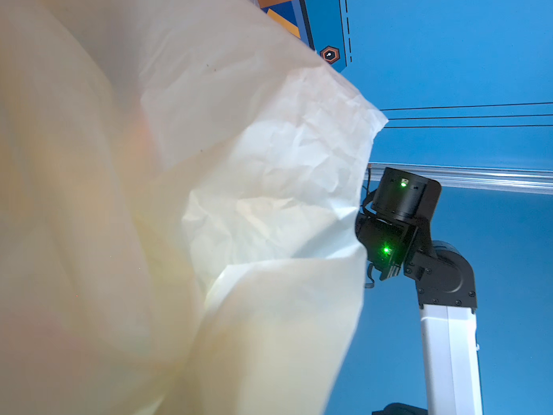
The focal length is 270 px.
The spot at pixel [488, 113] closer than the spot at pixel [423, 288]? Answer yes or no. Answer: No
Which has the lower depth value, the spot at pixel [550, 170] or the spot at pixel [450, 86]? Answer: spot at pixel [450, 86]
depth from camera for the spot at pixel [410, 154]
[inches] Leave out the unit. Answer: 34.9
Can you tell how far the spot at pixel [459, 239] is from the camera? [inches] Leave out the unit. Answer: 33.6
